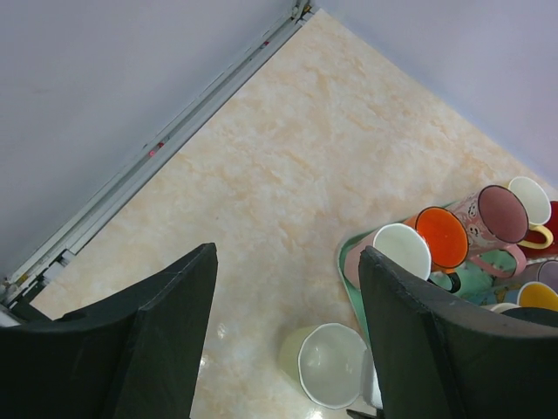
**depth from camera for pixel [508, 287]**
Approximately 46.6 centimetres

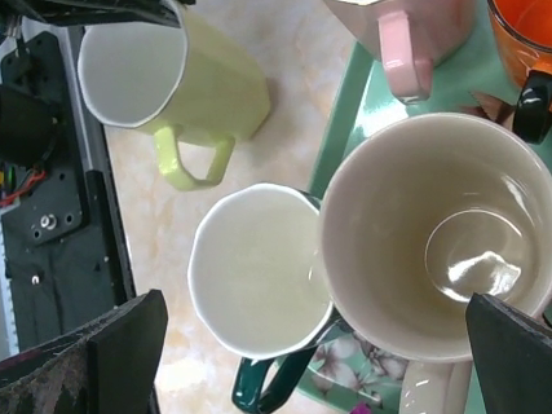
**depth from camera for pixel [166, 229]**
Approximately 42.2 centimetres

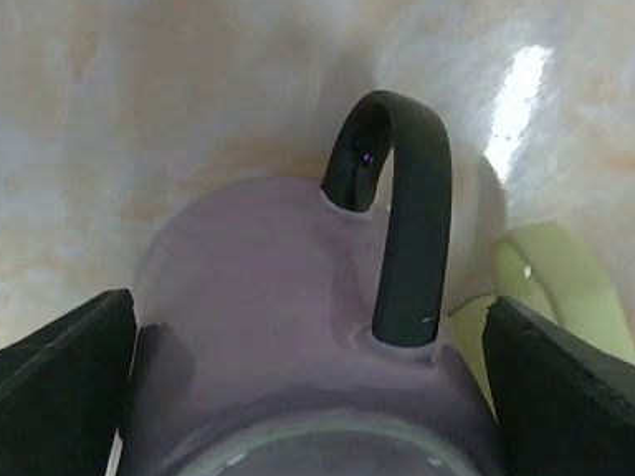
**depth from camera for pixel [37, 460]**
Approximately 9.8 centimetres

